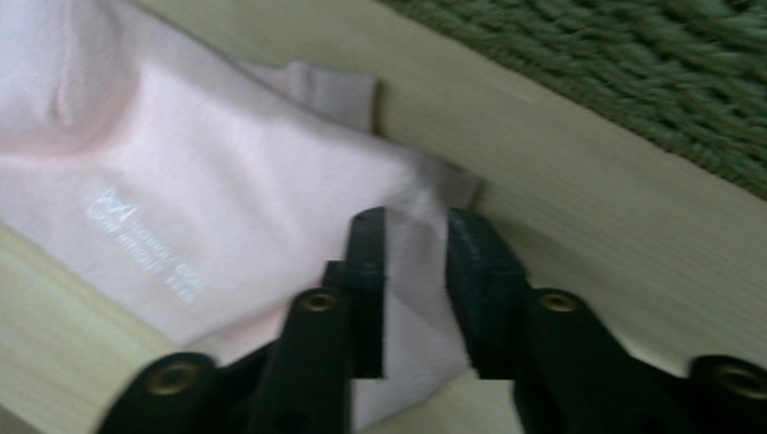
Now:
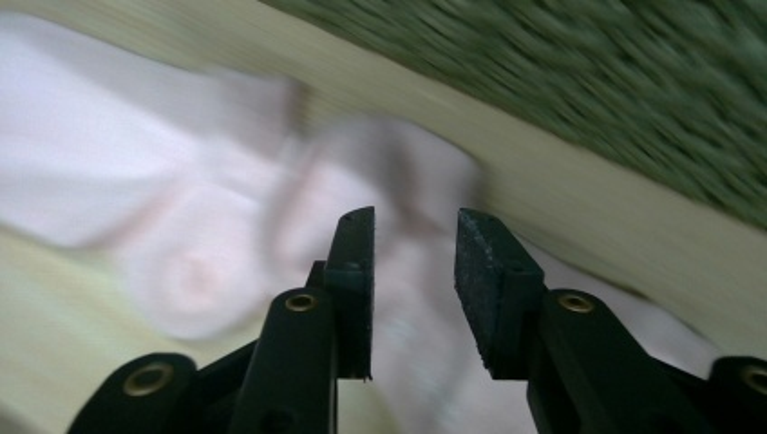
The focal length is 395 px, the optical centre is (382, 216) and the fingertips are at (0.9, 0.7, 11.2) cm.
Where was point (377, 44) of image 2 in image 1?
[456, 29]
